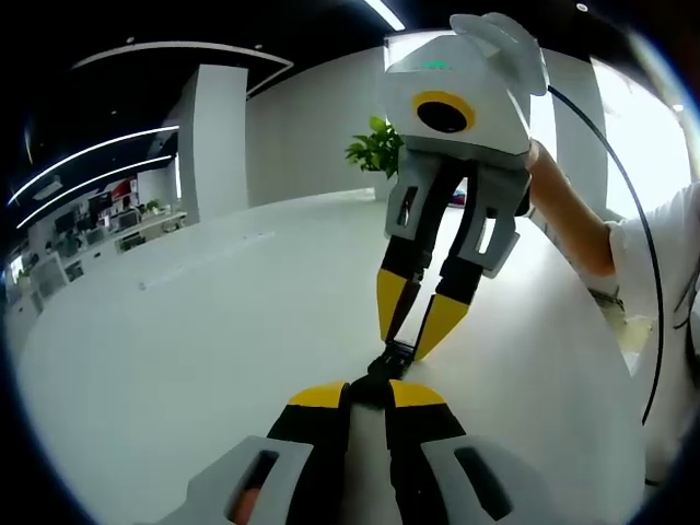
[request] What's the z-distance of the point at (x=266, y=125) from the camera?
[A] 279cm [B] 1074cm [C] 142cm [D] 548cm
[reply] A
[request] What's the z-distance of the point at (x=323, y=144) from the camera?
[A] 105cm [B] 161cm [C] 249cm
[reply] C
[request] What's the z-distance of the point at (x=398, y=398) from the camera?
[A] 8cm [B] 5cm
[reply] A
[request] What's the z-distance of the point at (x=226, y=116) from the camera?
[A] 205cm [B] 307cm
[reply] A
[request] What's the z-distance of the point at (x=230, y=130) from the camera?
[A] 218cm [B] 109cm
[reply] A
